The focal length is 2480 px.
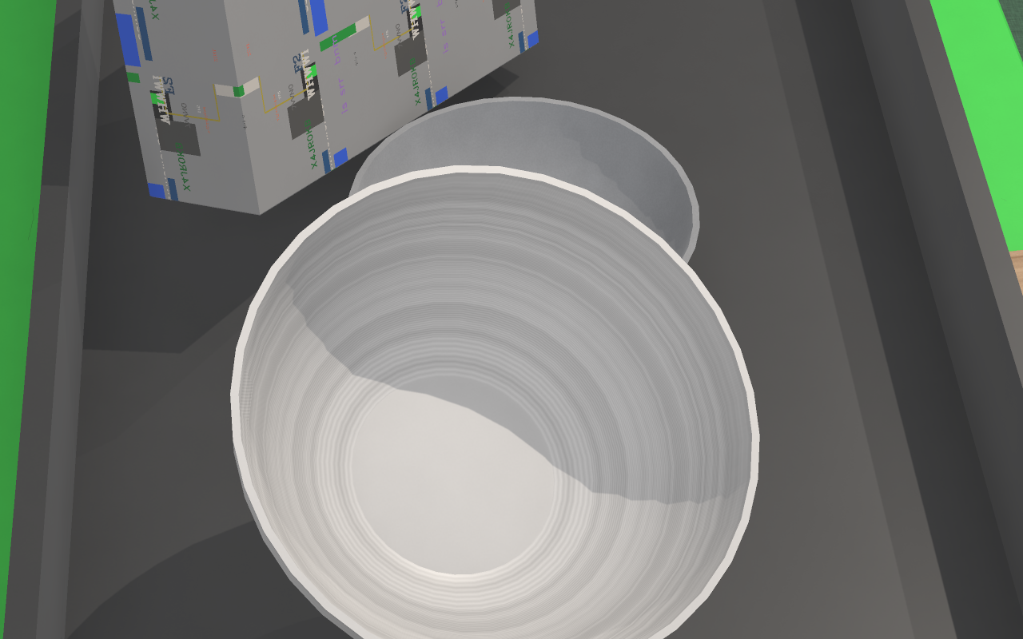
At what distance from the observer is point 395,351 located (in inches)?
38.30

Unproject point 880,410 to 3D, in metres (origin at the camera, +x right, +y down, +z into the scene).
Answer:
(0.158, 0.039, 1.060)

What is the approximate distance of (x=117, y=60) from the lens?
3.972 ft

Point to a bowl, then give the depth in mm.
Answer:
(492, 414), 978 mm

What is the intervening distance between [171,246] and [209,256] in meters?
0.019

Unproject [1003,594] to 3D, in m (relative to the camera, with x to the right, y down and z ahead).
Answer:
(0.197, 0.110, 0.990)

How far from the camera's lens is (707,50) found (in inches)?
48.34

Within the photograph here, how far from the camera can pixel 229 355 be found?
107.2 centimetres

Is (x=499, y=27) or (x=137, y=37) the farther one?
(x=499, y=27)

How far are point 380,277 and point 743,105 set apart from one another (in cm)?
30.3

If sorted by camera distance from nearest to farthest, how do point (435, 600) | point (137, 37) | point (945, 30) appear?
point (435, 600)
point (137, 37)
point (945, 30)

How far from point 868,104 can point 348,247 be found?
36.2 centimetres

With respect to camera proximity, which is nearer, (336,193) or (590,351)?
(590,351)

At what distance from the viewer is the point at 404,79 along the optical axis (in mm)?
1113

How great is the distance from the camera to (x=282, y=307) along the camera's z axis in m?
0.921

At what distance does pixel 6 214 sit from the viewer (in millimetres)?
1138

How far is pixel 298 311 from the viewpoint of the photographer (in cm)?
93.3

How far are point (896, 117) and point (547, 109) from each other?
0.170 meters
